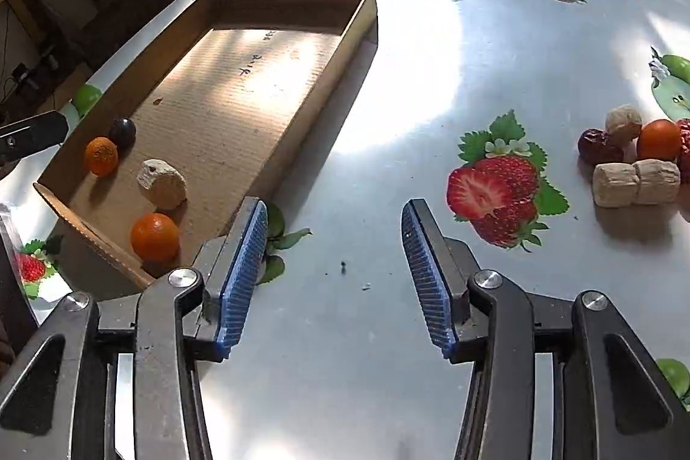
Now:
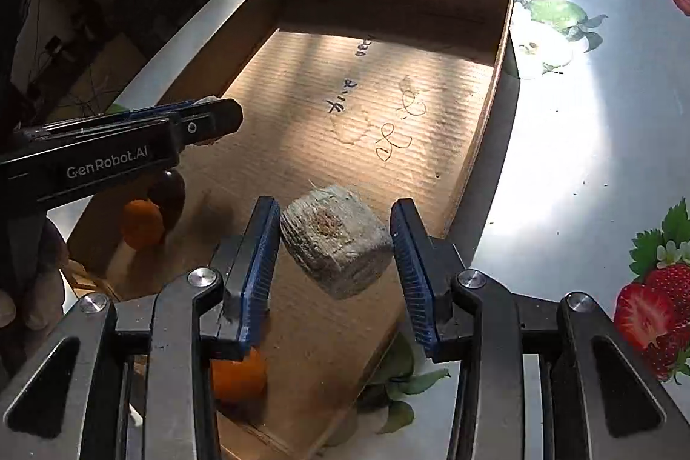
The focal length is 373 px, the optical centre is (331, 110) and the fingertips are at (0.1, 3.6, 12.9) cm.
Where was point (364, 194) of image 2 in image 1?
[254, 119]
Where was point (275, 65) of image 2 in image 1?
[207, 51]
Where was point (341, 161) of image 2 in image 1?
[245, 102]
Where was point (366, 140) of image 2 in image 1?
[262, 88]
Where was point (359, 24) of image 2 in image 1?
[270, 21]
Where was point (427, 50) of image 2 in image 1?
[314, 32]
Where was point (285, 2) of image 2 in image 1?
[219, 10]
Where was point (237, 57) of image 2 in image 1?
[179, 50]
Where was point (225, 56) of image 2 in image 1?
[170, 46]
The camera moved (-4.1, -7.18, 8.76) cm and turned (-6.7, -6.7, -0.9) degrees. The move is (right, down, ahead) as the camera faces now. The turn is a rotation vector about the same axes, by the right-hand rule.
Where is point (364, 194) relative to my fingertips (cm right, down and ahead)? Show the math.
Match in image 1: (254, 119)
Lens distortion: small
Corrected for the turn = (254, 119) rotated by (6.7, 6.7, 0.9) degrees = (299, 75)
Parallax in y = 75 - 194 = -119 px
Pixels from centre = 75 - 110 = -35 px
Depth = (focal length * move down - pixels from centre * move ahead) / parallax = (373 * (-7.18) - (-35) * 8.76) / (-119) = (-2678.14 - (-306.6)) / (-119) = -2371.54 / (-119) = 19.9 cm
Right of the camera = (x - centre x) * depth / focal length = (364 - 331) * 19.9 / 373 = 1.8 cm
Down from the camera = (y - centre y) * depth / focal length = (194 - 110) * 19.9 / 373 = 4.5 cm
Offset = (right, down, depth) - fingertips = (1.8, 4.5, 19.9) - (0.1, 3.6, 12.9) = (1.7, 0.9, 7.0) cm
If I closed now, would that point be between the fingertips? no
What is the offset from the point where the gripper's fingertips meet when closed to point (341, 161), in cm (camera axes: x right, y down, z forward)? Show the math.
Match in image 1: (245, 102)
Lens distortion: small
Corrected for the turn = (245, 102) rotated by (6.7, 6.7, 0.9) degrees = (290, 58)
Parallax in y = 58 - 161 = -103 px
Pixels from centre = 58 - 110 = -52 px
Depth = (focal length * move down - pixels from centre * move ahead) / parallax = (373 * (-7.18) - (-52) * 8.76) / (-103) = (-2678.14 - (-455.52)) / (-103) = -2222.62 / (-103) = 21.6 cm
Right of the camera = (x - centre x) * depth / focal length = (341 - 331) * 21.6 / 373 = 0.6 cm
Down from the camera = (y - centre y) * depth / focal length = (161 - 110) * 21.6 / 373 = 3.0 cm
Offset = (right, down, depth) - fingertips = (0.6, 3.0, 21.6) - (0.1, 3.6, 12.9) = (0.5, -0.6, 8.7) cm
If I closed now, would that point be between the fingertips? no
